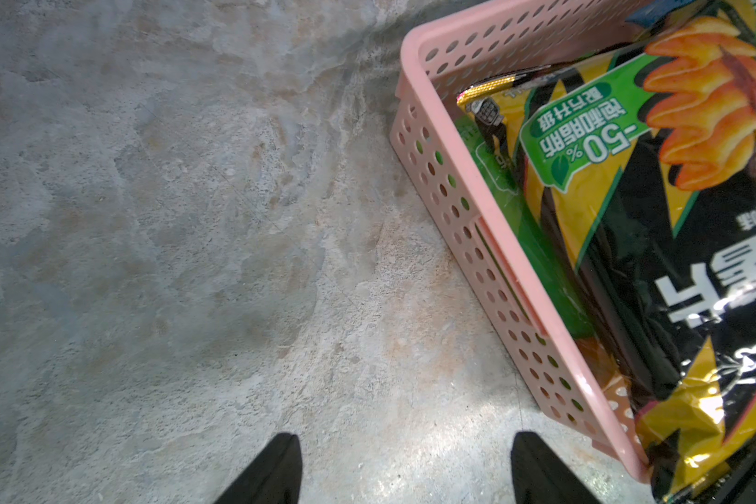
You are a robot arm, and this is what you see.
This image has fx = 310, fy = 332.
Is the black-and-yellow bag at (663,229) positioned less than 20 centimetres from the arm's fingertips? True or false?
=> True.
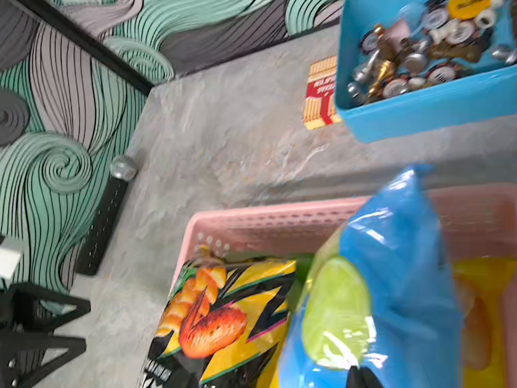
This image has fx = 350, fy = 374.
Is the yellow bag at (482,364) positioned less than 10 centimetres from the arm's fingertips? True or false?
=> False.
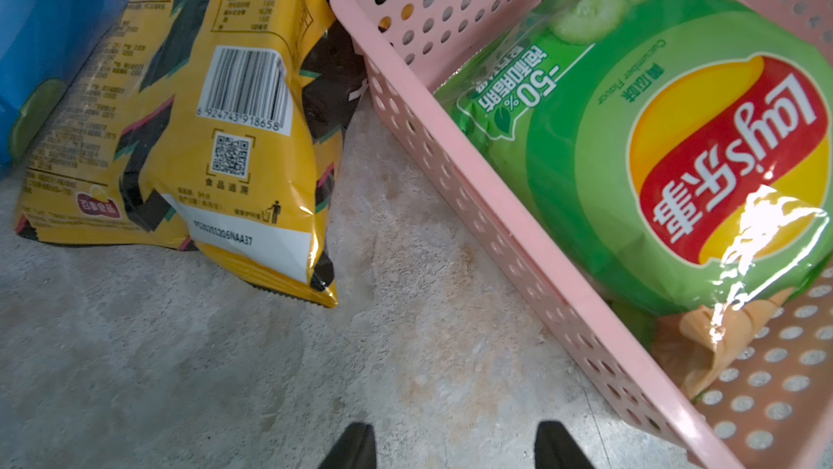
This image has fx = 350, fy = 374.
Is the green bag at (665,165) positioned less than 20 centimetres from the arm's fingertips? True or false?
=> True.
